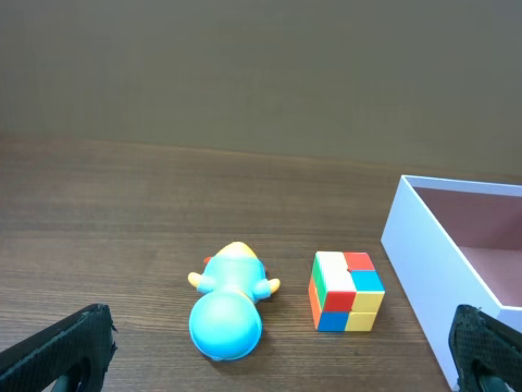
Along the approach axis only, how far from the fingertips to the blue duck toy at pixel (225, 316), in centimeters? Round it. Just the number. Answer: 12
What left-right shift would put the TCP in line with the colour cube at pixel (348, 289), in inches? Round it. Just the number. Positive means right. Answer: 2
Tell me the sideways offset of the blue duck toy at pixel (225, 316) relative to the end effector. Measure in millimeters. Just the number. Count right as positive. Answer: -41
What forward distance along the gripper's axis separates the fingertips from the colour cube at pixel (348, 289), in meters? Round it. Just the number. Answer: 0.15
